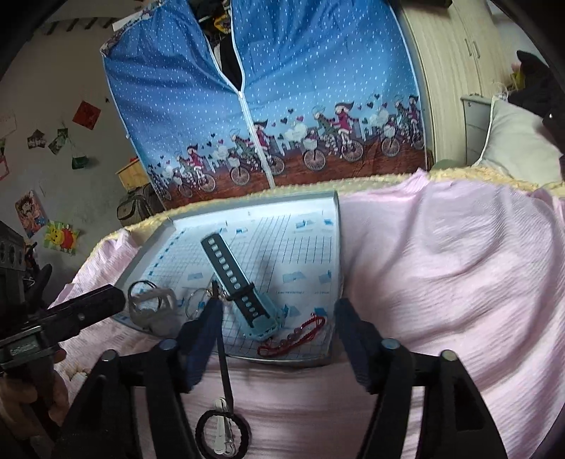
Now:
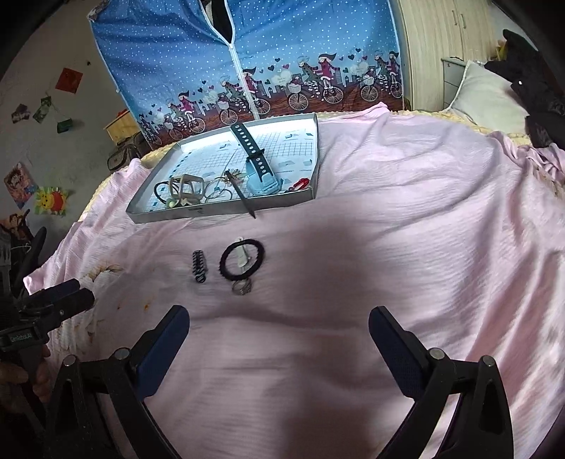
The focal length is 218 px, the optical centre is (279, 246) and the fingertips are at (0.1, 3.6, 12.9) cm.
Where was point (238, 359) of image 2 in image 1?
out of view
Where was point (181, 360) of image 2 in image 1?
out of view
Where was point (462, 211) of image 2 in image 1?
[527, 369]
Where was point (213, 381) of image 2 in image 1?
out of view
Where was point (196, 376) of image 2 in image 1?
out of view
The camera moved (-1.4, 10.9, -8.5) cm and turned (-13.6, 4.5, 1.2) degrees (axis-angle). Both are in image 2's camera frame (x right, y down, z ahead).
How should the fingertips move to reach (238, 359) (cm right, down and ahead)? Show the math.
Match in image 1: out of view, so can't triangulate
Estimated depth ≈ 15.7 cm
Right of the camera ≈ -3.3 cm
Down from the camera ≈ 9.2 cm
Offset = (right, down, depth) - fingertips = (-3.3, 9.2, 15.7) - (0.1, 3.6, 12.9) = (-3.4, 5.6, 2.8) cm
Would closing now pinch that exact spot? no
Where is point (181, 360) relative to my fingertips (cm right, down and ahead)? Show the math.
Match in image 1: out of view, so can't triangulate
Estimated depth ≈ 15.7 cm
Right of the camera ≈ -8.5 cm
Down from the camera ≈ 10.0 cm
Offset = (right, down, depth) - fingertips = (-8.5, 10.0, 15.7) - (0.1, 3.6, 12.9) = (-8.6, 6.4, 2.8) cm
Would closing now pinch that exact spot? no
